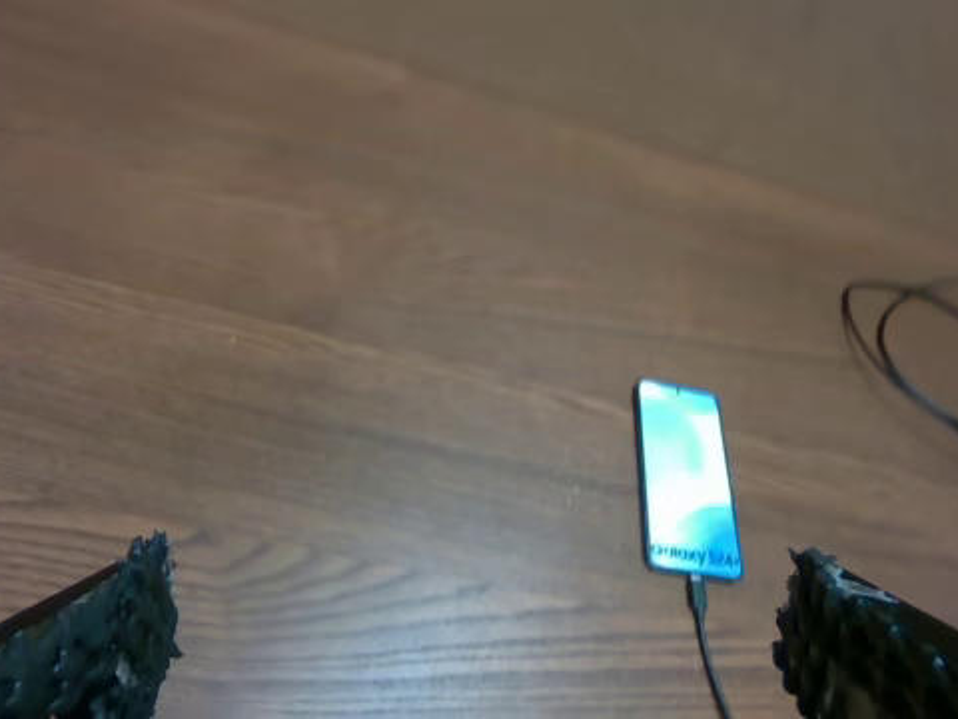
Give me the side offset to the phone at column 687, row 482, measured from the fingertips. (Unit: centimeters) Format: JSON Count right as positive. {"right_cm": 15.5}
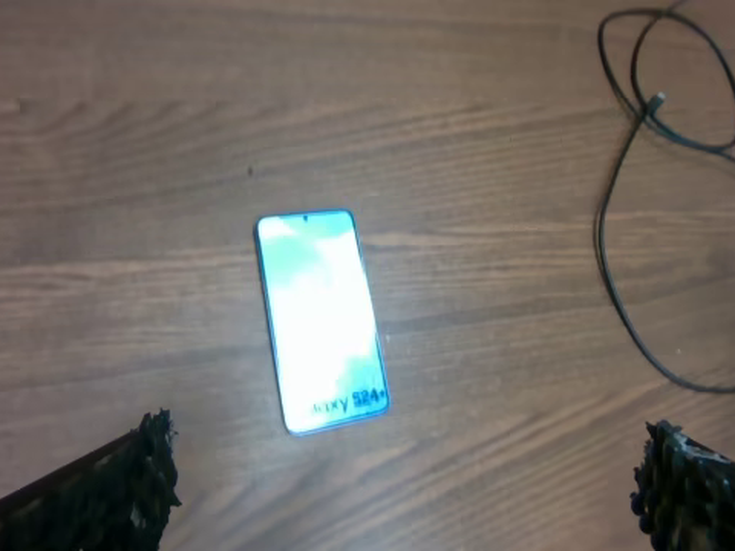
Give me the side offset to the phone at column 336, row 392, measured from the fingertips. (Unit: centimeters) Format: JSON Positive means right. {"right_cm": -5.5}
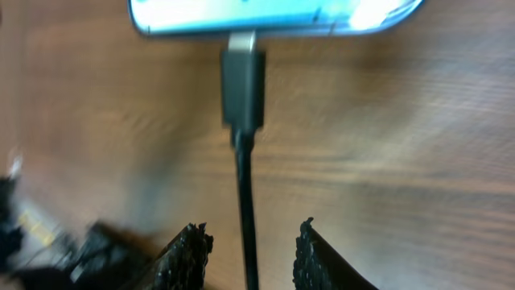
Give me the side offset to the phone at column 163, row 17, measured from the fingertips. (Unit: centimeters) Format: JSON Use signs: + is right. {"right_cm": -2.3}
